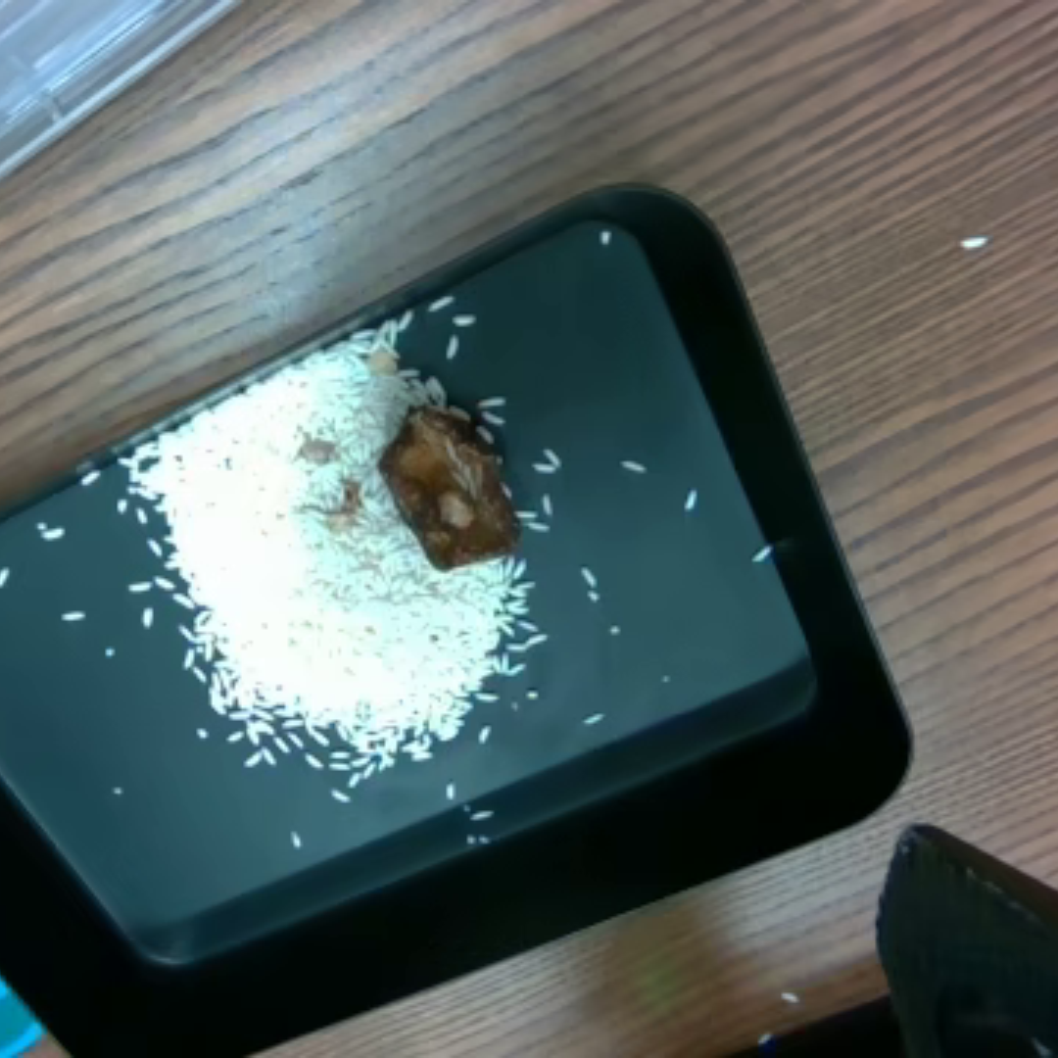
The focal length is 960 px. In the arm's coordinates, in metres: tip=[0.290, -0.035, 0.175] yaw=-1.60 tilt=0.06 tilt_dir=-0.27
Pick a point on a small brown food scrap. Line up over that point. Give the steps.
Small brown food scrap: pixel (439, 465)
Spot straight below the gripper: (415, 432)
Error right in the picture: about 0.006 m
Error up in the picture: about -0.008 m
Picture right, in the arm's axes = (cos(yaw), sin(yaw)) = (cos(-1.60), sin(-1.60)) = (-0.029, -1.000)
Picture up, in the arm's axes = (-sin(yaw), cos(yaw)) = (1.000, -0.029)
Move = error right * picture right + error up * picture up = 0.006 * (-0.029, -1.000) + (-0.008) * (1.000, -0.029) = (-0.008, -0.006) m
Goal = tip + move = (0.290, -0.035) + (-0.008, -0.006) = (0.282, -0.041) m
Length of the move = sqrt((-0.008)^2 + (-0.006)^2) = 0.010 m
Lined up already (within 0.02 m)? 0.010 < 0.02, so yes
